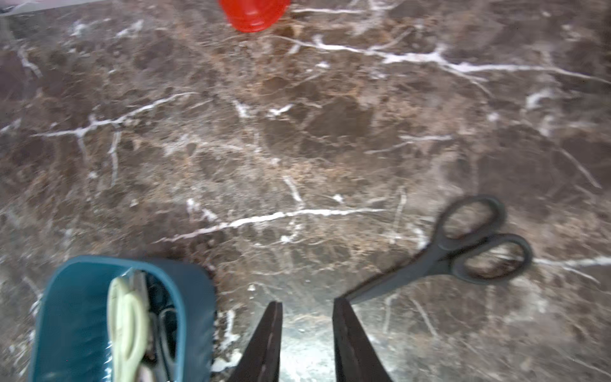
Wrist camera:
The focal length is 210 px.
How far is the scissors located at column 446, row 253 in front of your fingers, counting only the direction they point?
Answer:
about 9.1 centimetres
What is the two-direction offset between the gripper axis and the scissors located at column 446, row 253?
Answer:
13.1 centimetres to the right and 4.8 centimetres down
